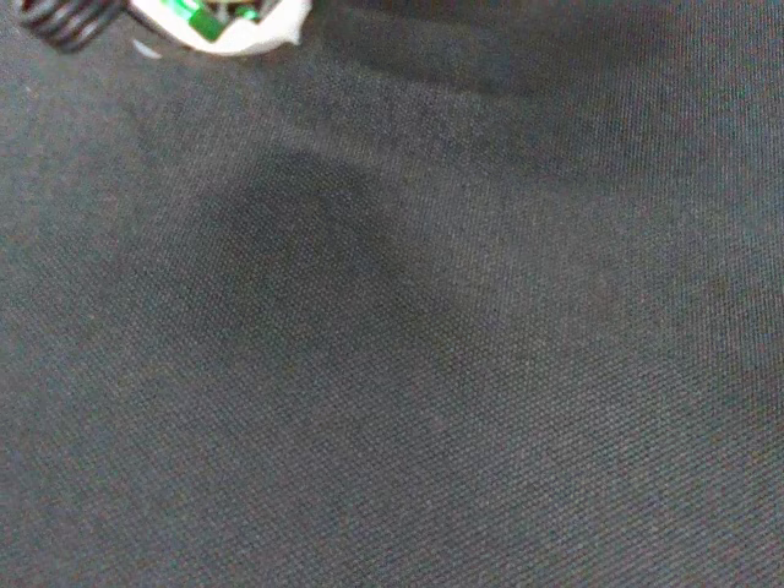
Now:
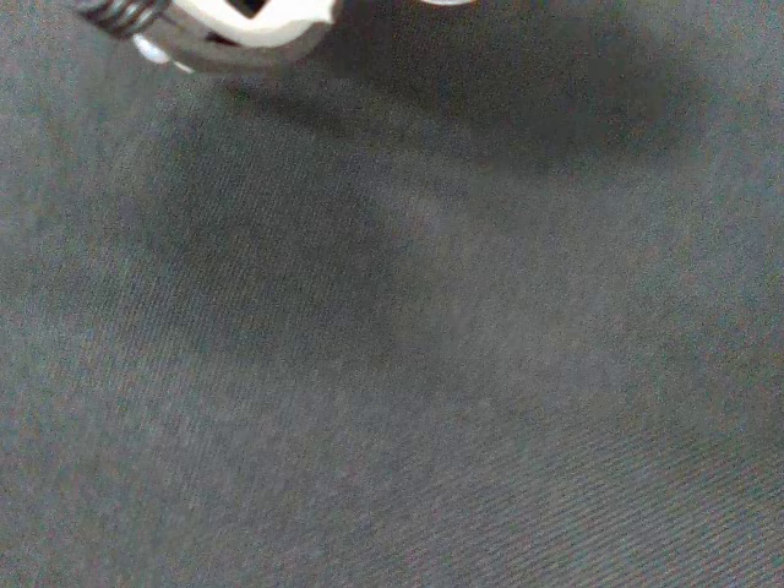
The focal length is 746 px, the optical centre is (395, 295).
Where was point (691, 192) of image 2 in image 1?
[733, 137]
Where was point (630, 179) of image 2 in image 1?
[672, 128]
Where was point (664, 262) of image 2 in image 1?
[709, 204]
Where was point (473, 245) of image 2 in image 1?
[523, 198]
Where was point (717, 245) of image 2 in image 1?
[760, 186]
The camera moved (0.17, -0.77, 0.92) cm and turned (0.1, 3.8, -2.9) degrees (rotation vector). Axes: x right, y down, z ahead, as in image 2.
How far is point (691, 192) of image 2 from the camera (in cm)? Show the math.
Match in image 1: (733, 137)
Lens distortion: small
With the camera's turn undone = (733, 137) rotated by (-0.1, -3.8, 2.9) degrees = (682, 158)
Parallax in y = 158 - 192 = -34 px
Pixels from centre = 158 - 295 = -137 px
Depth = (focal length * move down - pixels from centre * move ahead) / parallax = (746 * (-0.77) - (-137) * 0.92) / (-34) = (-574.42 - (-126.04)) / (-34) = -448.38 / (-34) = 13.2 cm
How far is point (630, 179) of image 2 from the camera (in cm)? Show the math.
Match in image 1: (672, 128)
Lens distortion: small
With the camera's turn undone = (672, 128) rotated by (-0.1, -3.8, 2.9) degrees = (625, 146)
Parallax in y = 146 - 179 = -33 px
Pixels from centre = 146 - 295 = -149 px
Depth = (focal length * move down - pixels from centre * move ahead) / parallax = (746 * (-0.77) - (-149) * 0.92) / (-33) = (-574.42 - (-137.08)) / (-33) = -437.34 / (-33) = 13.3 cm
